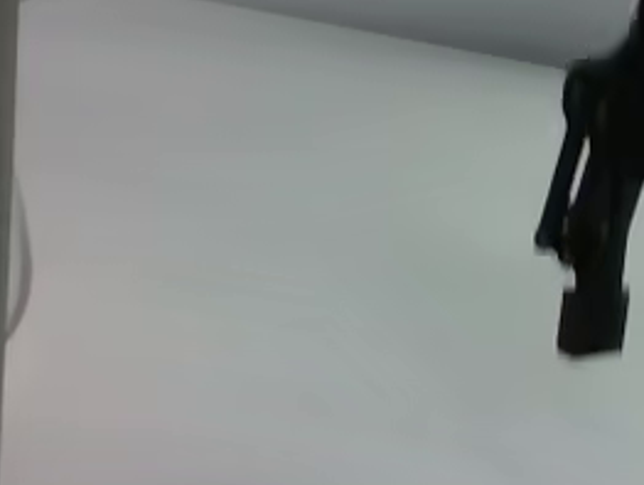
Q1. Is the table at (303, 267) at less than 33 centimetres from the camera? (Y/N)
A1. N

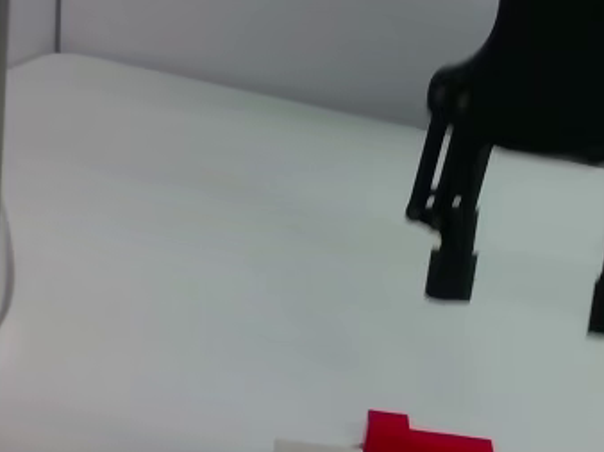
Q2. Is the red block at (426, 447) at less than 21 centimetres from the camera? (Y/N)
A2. N

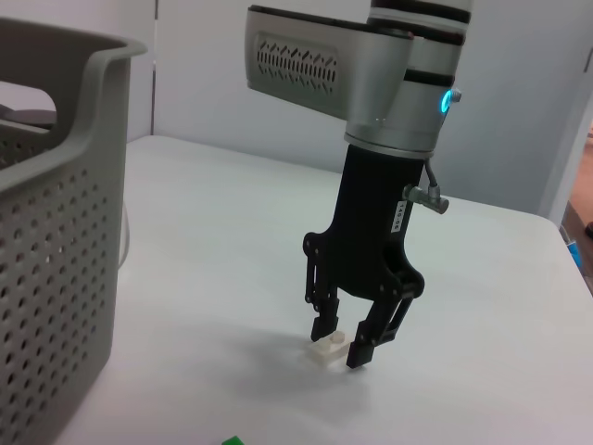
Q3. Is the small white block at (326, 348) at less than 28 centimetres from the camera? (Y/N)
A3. N

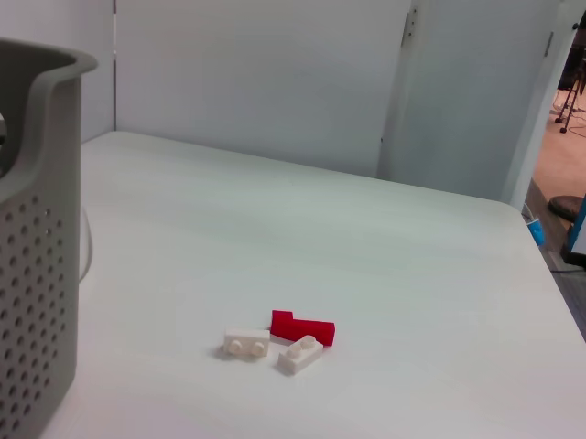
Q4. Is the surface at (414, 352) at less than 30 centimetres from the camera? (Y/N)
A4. N

